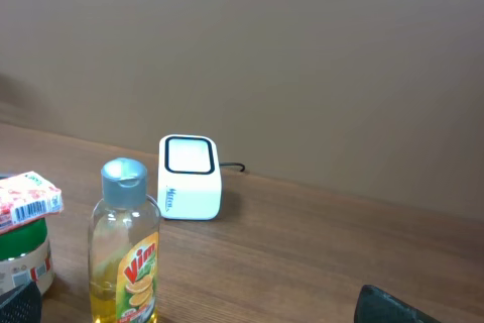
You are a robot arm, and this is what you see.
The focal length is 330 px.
If the gripper's lateral error is its position minus the yellow Vim bottle near (x=126, y=264)'s, with rightward positive in the camera view, is that error negative or positive?
Answer: positive
If a scanner read this picture from top to bottom, which of the yellow Vim bottle near (x=126, y=264) or the white barcode scanner would get scanned last?
Answer: the yellow Vim bottle
Sorting items by how far they are from the camera, farthest first, does the yellow Vim bottle near (x=126, y=264) come after the white barcode scanner?
Answer: yes
Which fits the blank to make this true, farther from or closer to: 'the yellow Vim bottle near (x=126, y=264) is ___ the camera than the white barcode scanner'?
Answer: closer to
